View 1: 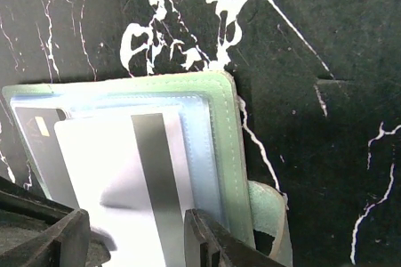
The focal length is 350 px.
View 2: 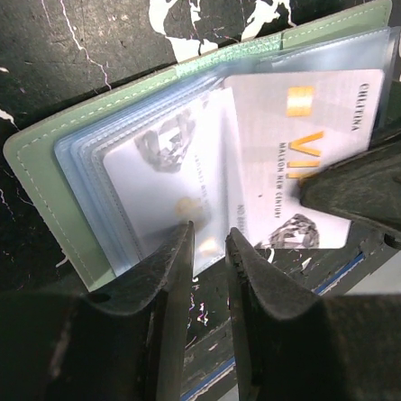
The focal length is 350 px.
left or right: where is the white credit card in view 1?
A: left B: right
A: left
